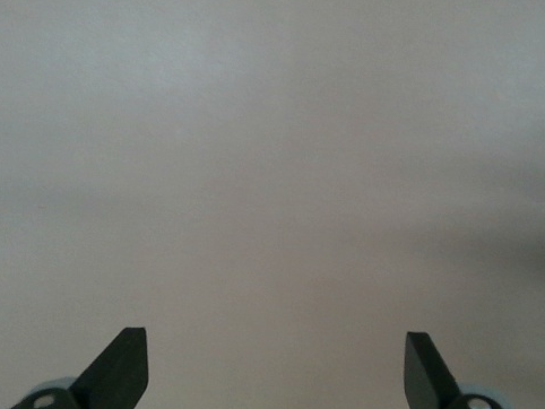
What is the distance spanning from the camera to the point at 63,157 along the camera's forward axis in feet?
1.993

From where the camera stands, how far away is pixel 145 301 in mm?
636

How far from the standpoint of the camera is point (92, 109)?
58.9 centimetres

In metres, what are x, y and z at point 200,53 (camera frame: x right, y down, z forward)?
(-0.090, -0.192, 0.557)

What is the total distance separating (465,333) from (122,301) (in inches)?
18.95

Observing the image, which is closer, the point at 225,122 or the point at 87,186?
the point at 225,122

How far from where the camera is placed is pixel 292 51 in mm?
543

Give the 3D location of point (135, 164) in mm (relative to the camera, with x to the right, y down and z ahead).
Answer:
(-182, -54, 597)

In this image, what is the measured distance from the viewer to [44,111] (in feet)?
1.960

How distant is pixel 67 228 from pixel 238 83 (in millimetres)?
313

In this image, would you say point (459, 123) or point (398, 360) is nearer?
point (459, 123)

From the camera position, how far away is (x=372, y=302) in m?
0.596

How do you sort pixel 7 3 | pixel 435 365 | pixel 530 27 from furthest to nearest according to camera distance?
pixel 7 3 → pixel 530 27 → pixel 435 365

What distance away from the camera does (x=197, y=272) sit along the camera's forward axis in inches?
24.34

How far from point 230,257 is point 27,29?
1.294 ft

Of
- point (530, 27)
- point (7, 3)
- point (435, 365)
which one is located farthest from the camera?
point (7, 3)

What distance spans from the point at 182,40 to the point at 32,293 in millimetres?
419

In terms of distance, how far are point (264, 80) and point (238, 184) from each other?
139 millimetres

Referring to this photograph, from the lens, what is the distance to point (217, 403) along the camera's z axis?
2.153 feet

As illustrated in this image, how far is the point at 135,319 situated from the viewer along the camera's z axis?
0.644 metres

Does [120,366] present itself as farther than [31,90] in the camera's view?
No

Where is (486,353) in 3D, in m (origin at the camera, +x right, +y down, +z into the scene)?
(0.297, 0.206, 0.590)

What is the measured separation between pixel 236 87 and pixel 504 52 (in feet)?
1.104
